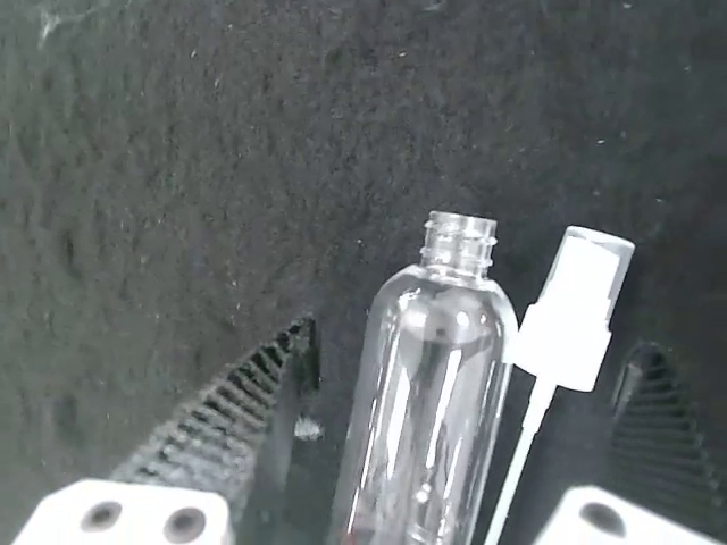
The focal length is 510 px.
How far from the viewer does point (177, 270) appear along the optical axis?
204mm

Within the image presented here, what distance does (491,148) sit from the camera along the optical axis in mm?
158

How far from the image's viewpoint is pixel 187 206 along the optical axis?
20.0 centimetres

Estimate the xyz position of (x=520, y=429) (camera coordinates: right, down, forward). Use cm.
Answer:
(5.1, 5.1, 16.1)

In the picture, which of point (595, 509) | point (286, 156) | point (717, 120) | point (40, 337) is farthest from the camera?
point (40, 337)

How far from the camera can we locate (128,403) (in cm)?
21.9

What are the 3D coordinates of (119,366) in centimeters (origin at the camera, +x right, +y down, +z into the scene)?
(-10.0, 4.2, 21.9)

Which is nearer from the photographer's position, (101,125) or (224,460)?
(224,460)

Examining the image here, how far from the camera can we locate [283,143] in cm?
18.4

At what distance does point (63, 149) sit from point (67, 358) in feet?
0.299

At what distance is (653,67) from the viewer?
141 mm

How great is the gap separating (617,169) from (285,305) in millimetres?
116

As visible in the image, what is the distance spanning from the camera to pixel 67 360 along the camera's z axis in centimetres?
22.9

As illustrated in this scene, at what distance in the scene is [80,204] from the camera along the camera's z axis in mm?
219

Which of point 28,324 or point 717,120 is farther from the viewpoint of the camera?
point 28,324

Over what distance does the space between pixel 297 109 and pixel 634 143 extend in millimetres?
107

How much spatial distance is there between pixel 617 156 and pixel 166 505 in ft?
0.460
